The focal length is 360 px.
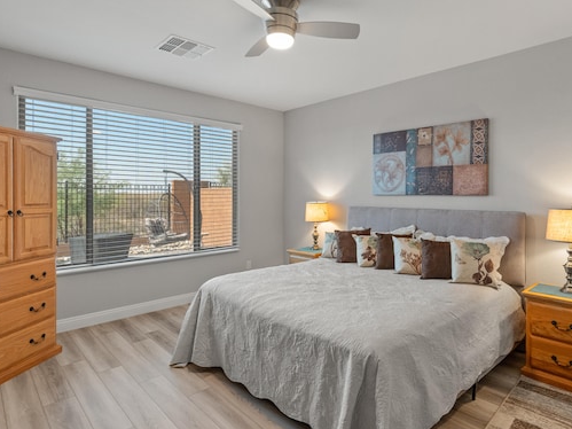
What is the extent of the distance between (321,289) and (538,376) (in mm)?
1726

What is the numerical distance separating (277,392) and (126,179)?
300cm

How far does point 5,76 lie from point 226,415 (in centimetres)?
344

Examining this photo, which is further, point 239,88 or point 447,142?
point 239,88

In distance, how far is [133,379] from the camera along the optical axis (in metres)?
2.73

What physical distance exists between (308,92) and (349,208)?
4.97 feet

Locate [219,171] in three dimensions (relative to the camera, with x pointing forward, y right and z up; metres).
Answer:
(4.90, -0.87, 0.57)

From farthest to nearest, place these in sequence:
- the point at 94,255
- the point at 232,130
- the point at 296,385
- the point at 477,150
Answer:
the point at 232,130 > the point at 94,255 > the point at 477,150 > the point at 296,385

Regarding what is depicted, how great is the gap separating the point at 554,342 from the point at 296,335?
1920 millimetres

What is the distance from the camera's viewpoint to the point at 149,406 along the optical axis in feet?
7.75

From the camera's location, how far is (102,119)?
13.0 ft

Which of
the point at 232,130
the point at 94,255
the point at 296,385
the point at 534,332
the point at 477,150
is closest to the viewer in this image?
the point at 296,385

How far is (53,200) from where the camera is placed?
3222 mm

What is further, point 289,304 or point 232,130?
point 232,130

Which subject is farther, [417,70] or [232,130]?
[232,130]

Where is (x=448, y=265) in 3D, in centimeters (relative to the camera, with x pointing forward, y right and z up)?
(289, 136, -43)

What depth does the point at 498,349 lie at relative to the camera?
2.41m

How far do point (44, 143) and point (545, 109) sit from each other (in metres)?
4.16

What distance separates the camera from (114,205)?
13.4ft

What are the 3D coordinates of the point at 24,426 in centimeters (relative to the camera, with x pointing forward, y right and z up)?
(220, -152, -124)

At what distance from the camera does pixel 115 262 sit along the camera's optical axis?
13.5ft

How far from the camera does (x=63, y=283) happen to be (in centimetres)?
373

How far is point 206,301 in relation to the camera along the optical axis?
279 cm
